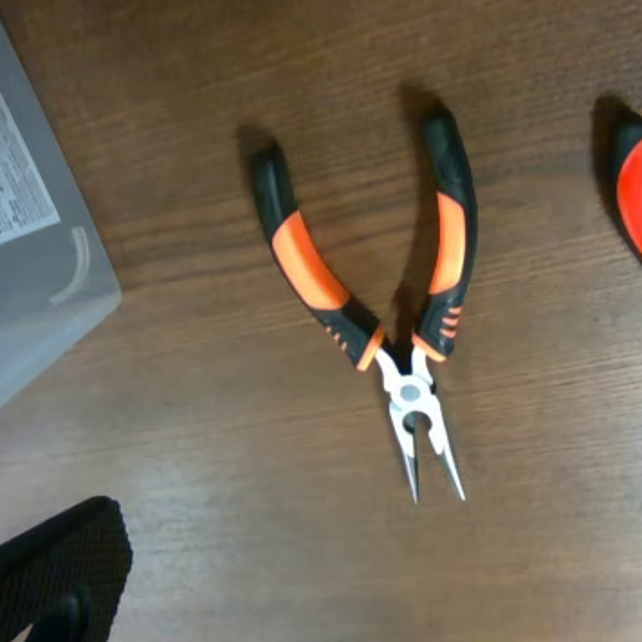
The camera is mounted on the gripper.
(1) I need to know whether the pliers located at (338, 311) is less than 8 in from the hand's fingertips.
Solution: yes
